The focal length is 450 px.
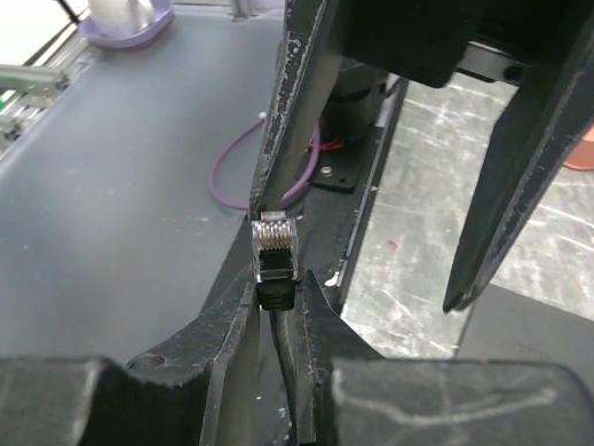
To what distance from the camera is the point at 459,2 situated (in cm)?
13.2

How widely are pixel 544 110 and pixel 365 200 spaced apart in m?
0.400

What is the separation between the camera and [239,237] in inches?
19.02

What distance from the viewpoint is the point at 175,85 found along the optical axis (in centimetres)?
67.4

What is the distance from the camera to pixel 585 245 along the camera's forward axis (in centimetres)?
43.5

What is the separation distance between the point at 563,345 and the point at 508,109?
28.9cm

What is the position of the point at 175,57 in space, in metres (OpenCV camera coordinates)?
(-0.196, -0.267, 0.724)

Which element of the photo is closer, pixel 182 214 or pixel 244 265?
pixel 244 265

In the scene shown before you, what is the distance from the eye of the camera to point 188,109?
635 mm

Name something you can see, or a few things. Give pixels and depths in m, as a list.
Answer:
- plug (275, 246): 0.122 m

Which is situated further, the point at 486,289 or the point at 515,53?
the point at 486,289

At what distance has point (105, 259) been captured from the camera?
1.597 feet

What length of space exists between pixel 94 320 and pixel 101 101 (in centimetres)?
37.7

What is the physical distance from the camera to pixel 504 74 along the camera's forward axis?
0.148m

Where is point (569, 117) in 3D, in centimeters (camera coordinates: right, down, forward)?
(5.9, -2.3, 9.8)

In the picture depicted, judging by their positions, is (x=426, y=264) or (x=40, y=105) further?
(x=40, y=105)

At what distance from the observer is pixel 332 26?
10.9 cm

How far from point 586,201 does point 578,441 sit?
1.703 feet
